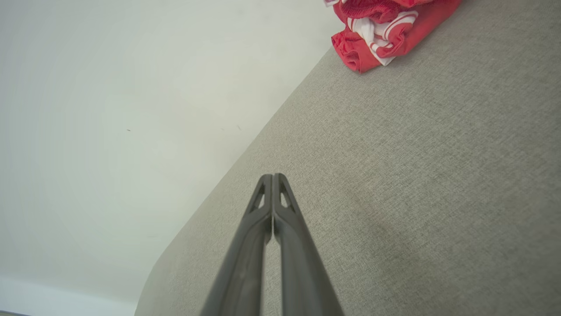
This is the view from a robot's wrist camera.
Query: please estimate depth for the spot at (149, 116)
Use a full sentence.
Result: The spot at (149, 116) lies at roughly 58.7 centimeters from the camera.
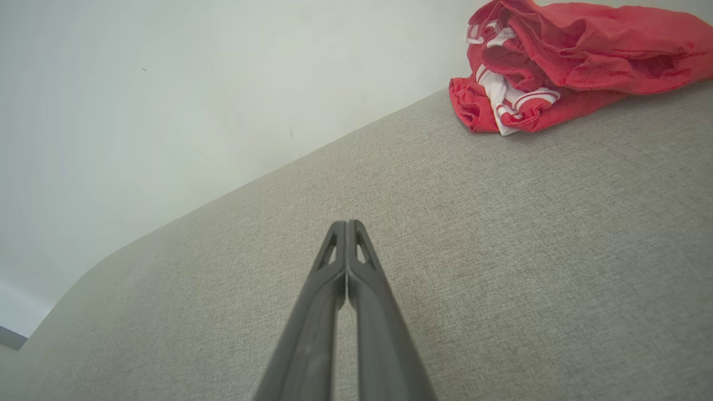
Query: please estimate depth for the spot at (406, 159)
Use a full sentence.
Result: The spot at (406, 159) lies at roughly 29.3 centimeters from the camera.
